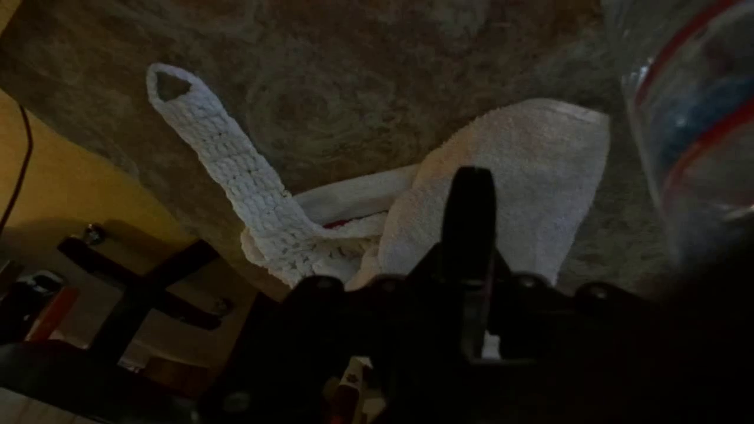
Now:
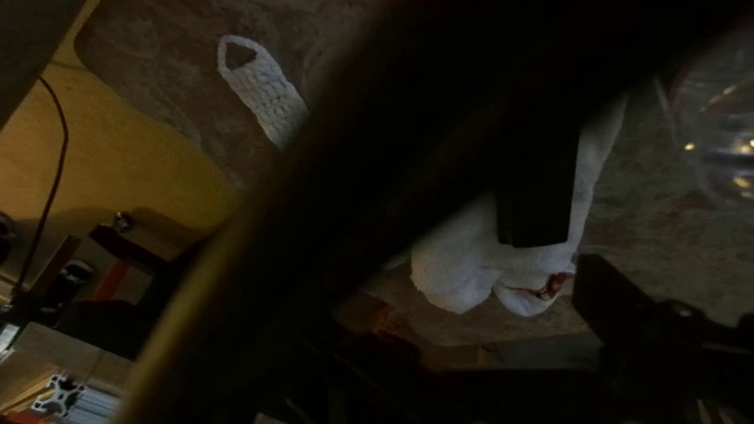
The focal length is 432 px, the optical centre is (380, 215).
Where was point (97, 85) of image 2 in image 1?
hidden
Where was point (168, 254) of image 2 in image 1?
[141, 268]
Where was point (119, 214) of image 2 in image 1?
[90, 226]
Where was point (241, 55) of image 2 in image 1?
[175, 86]
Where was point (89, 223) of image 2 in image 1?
[58, 234]
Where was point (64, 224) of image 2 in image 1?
[33, 232]
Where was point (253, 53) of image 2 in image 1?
[187, 84]
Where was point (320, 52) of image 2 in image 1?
[265, 87]
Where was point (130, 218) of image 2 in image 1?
[102, 230]
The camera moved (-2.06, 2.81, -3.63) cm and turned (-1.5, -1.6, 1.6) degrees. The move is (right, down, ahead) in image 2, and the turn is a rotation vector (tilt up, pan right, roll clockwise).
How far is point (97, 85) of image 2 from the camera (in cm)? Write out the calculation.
Match in image 1: hidden, so can't triangulate
Depth ≈ 110.2 cm
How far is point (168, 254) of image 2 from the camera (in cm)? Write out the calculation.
Match in image 1: (141, 268)
Lens distortion: small
With the camera's turn undone = (141, 268) rotated by (1.5, 1.6, -1.6) degrees = (159, 262)
Parallax in x = 159 − 168 = -9 px, too small to triangulate
Depth ≈ 175.1 cm
